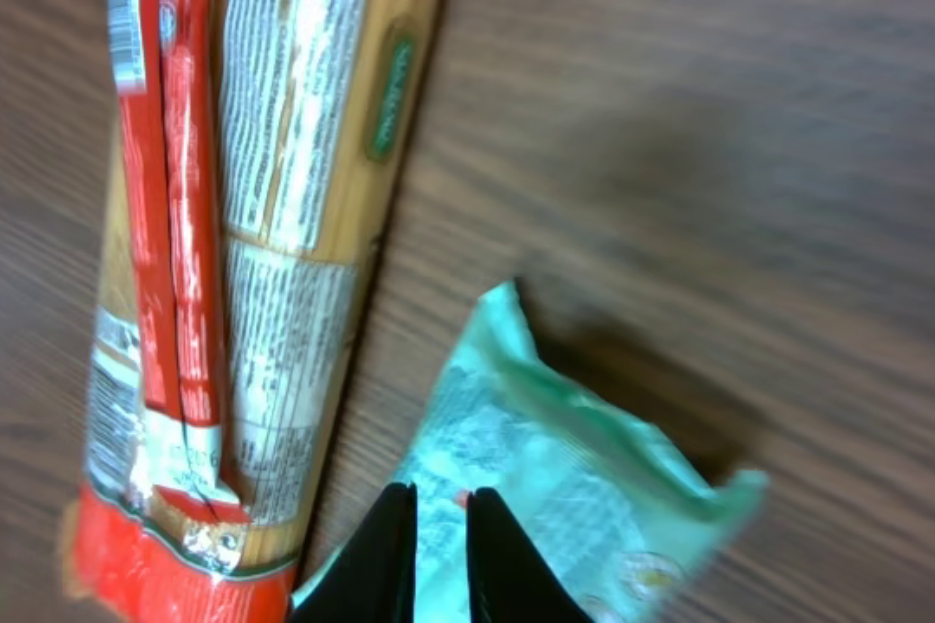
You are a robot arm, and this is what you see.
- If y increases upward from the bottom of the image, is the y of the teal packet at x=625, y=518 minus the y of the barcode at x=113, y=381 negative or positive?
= negative
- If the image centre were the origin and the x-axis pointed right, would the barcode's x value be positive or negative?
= negative
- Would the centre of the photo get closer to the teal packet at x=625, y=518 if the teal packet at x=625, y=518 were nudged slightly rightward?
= no
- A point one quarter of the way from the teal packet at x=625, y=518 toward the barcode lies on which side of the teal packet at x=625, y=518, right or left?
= left
